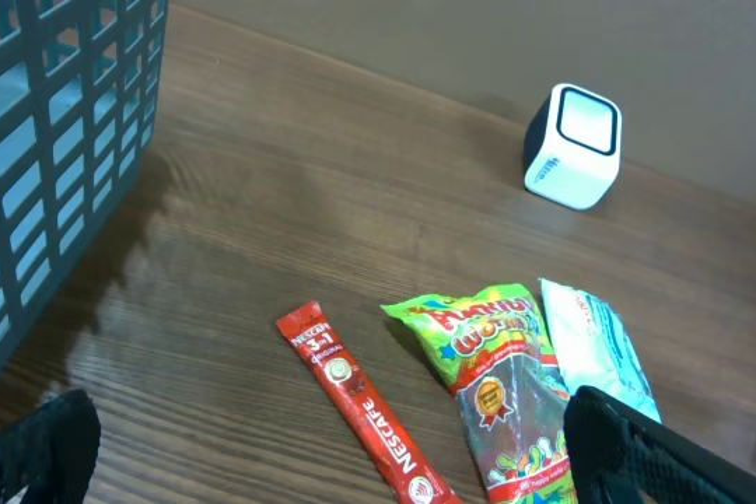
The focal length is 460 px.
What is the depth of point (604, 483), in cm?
8.0
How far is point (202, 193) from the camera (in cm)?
38.3
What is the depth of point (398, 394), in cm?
30.9
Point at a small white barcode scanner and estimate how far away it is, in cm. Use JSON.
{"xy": [574, 133], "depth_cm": 49.6}
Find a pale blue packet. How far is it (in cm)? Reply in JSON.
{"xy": [599, 364], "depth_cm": 32.6}
